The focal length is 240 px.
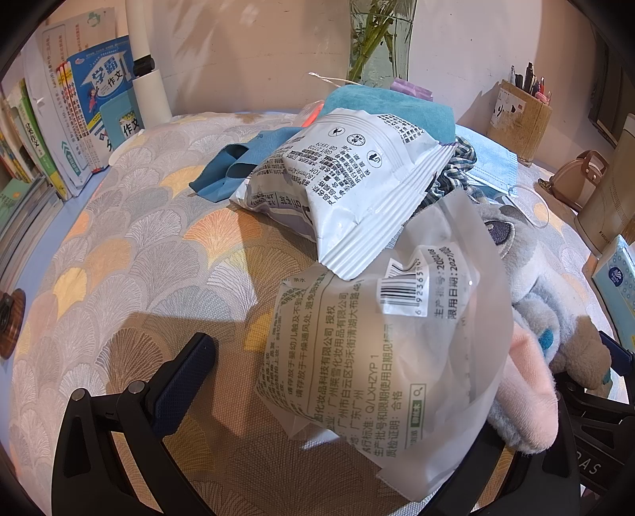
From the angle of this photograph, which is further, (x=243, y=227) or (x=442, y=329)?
(x=243, y=227)

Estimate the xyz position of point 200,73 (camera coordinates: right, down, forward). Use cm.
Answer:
(-15.5, -26.3, 23.0)

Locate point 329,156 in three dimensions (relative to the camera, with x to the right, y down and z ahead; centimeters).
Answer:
(0.6, -4.3, 8.9)

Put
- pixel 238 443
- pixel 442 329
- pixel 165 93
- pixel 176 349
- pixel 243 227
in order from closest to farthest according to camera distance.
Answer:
pixel 442 329 < pixel 238 443 < pixel 176 349 < pixel 243 227 < pixel 165 93

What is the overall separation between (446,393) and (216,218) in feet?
0.50

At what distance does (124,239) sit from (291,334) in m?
0.15

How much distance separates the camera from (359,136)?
9.2cm

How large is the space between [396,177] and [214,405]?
12.2cm

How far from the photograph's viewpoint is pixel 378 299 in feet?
0.20

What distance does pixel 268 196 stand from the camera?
0.12 metres

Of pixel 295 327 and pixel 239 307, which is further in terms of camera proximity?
pixel 239 307

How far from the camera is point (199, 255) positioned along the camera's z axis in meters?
0.13

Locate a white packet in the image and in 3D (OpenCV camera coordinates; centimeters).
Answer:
(357,179), at (1.7, -3.2, 8.7)

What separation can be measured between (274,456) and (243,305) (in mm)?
72

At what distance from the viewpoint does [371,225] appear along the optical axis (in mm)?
85

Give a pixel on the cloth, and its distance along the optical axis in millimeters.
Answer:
(231, 162), 155 millimeters

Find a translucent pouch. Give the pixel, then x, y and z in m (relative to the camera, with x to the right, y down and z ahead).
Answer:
(397,357), at (0.020, 0.022, 0.053)

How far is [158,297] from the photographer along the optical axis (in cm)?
11.5

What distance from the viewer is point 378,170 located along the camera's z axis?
90 mm

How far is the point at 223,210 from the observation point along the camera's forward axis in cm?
15.4
